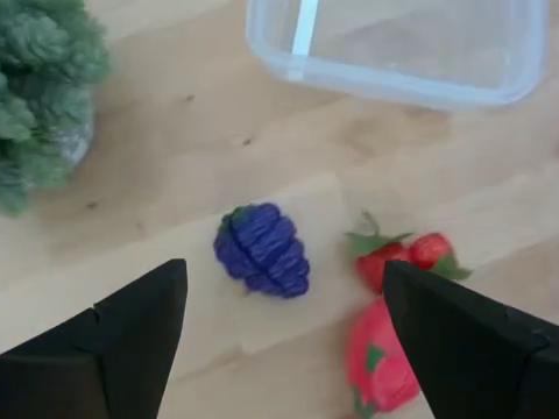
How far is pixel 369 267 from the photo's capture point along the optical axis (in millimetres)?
228

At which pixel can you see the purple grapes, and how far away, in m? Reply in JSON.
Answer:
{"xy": [262, 249], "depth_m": 0.207}

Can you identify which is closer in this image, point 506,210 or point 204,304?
point 204,304

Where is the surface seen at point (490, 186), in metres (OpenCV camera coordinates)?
(0.145, -0.016, 0.269)

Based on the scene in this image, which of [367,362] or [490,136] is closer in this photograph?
[367,362]

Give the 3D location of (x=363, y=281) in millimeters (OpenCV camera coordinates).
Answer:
(55, 47, 251)

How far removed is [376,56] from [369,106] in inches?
1.52

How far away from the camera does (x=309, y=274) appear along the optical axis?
0.248 meters

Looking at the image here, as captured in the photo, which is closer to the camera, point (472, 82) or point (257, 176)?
point (257, 176)

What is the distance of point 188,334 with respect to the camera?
0.236 metres

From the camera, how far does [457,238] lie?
261 millimetres

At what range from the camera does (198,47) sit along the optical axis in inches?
10.48

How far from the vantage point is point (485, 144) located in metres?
0.273

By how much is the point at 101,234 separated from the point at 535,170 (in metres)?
0.300

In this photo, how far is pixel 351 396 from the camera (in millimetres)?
239

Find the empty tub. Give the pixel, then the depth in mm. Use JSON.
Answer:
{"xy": [403, 48], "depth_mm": 279}

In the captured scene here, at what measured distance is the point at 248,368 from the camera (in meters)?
0.236

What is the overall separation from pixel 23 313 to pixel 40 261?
34 millimetres

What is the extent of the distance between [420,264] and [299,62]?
13.9 cm
